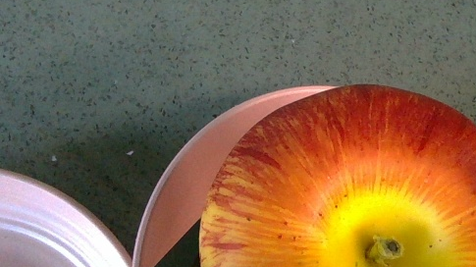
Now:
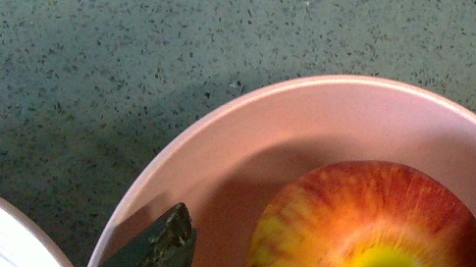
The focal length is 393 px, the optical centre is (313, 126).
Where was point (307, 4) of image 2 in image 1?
[293, 41]
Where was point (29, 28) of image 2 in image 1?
[72, 67]
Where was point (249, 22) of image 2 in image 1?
[247, 57]
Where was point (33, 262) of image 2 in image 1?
[90, 241]
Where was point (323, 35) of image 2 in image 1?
[306, 66]
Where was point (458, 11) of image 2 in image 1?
[416, 44]
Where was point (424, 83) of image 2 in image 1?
hidden
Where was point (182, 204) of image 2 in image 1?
on the gripper
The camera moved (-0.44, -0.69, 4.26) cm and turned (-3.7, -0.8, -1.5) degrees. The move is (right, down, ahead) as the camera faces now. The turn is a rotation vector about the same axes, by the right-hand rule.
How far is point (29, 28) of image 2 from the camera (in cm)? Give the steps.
Same point in image 1: (72, 67)
Lens distortion: small
Corrected for the turn = (72, 67) rotated by (3.7, 0.8, 1.5) degrees = (79, 35)
Disparity in x = 79 - 29 = 50 px
Pixels from centre = 79 - 313 = -234 px
Depth = (focal length · move right - pixels from centre · move ahead) / disparity = (393 · (-0.44) - (-234) · 4.26) / 50 = (-172.92 - (-996.84)) / 50 = 823.92 / 50 = 16.5 cm
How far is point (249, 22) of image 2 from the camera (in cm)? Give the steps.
Same point in image 1: (247, 57)
Lens distortion: small
Corrected for the turn = (247, 57) rotated by (3.7, 0.8, 1.5) degrees = (254, 29)
Disparity in y = 29 - 22 = 7 px, too small to triangulate
Depth by eye ≈ 18.2 cm
